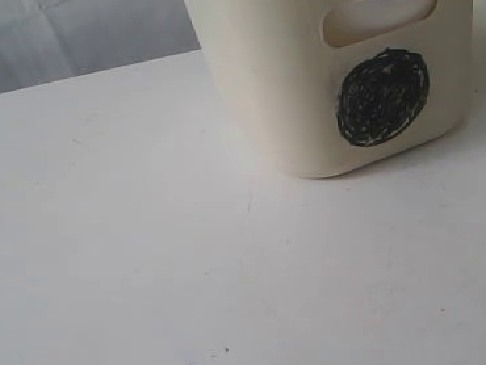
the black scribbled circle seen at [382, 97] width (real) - 69 mm.
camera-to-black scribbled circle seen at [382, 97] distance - 432 mm.
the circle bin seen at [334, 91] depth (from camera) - 414 mm.
